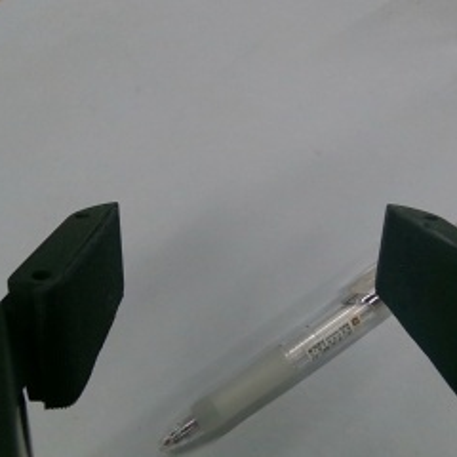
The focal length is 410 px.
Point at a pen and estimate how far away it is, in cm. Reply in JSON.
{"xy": [298, 351], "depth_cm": 15.4}
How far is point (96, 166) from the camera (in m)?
0.213
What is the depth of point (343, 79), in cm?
22.0
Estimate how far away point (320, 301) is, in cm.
17.1
